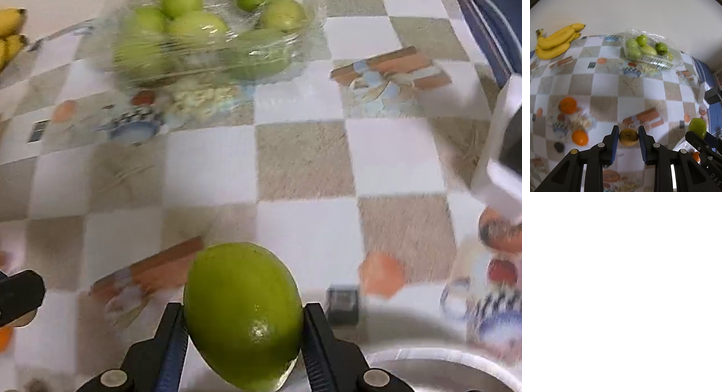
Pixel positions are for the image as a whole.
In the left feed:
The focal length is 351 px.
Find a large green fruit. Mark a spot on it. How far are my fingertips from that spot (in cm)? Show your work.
Where the fingertips would meet: at (243, 319), depth ≈ 12.9 cm
Large green fruit: at (242, 316), depth ≈ 10.1 cm
Forward = object depth − fingertip depth = 10.1 − 12.9 = -2.8 cm
Right of the fingertips ≈ -0.1 cm
Down from the fingertips ≈ -0.9 cm
Total distance = √(forward² + right² + down²) = √((-2.8)² + (-0.1)² + (-0.9)²) = 2.9 cm
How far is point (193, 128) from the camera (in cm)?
26.2
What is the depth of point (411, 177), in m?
0.220
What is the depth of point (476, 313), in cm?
18.2
